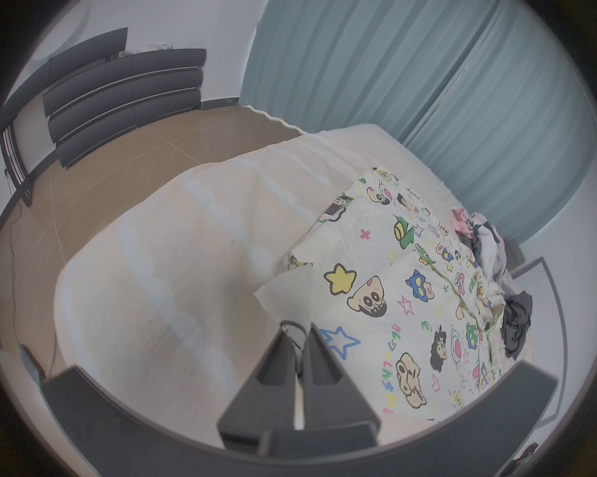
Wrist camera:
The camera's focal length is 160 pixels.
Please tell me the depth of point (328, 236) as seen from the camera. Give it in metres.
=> about 0.150 m
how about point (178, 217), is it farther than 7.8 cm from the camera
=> yes
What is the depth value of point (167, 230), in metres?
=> about 0.109 m
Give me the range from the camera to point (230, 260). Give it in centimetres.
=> about 11.6 cm
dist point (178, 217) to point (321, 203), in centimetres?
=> about 15.5 cm
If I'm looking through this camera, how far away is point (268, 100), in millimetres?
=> about 1283 mm
